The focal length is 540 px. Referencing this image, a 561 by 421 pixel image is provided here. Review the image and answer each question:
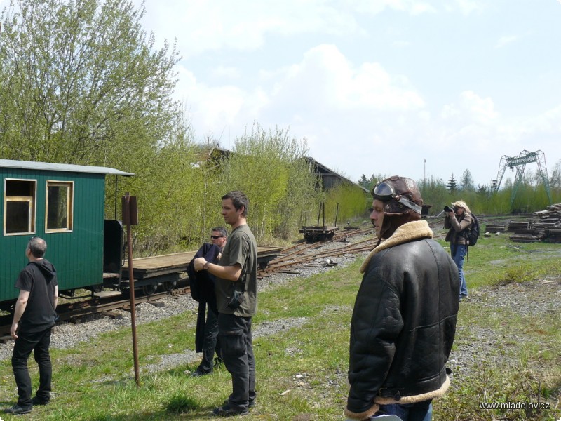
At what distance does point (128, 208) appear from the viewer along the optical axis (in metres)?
6.38

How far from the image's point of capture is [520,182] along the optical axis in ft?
163

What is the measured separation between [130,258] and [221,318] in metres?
1.82

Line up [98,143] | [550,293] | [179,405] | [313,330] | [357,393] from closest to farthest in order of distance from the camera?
[357,393], [179,405], [313,330], [550,293], [98,143]

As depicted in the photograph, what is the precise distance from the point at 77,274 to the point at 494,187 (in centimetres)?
5035

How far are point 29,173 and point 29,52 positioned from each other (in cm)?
666

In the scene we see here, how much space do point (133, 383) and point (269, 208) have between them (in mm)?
19992

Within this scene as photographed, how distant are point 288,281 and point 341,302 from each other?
4452 millimetres

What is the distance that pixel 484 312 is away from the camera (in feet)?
28.8

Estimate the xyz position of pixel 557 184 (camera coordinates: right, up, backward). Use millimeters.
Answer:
(35207, 3338, -67938)

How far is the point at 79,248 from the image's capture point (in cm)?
1041

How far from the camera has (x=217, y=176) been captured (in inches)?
883

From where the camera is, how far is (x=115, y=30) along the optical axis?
15.6 metres

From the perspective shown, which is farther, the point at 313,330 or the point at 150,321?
the point at 150,321

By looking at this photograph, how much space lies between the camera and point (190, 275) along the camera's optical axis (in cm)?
555

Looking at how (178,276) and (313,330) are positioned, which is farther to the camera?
(178,276)

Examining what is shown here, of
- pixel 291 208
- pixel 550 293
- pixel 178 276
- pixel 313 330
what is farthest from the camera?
pixel 291 208

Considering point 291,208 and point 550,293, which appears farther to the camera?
point 291,208

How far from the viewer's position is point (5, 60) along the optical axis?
554 inches

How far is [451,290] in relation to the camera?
2773 millimetres

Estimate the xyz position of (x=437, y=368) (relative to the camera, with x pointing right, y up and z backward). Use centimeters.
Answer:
(78, -78, -265)

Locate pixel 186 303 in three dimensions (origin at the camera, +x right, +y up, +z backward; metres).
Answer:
(-2.12, -2.10, -12.09)

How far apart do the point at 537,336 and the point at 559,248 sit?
59.1 ft
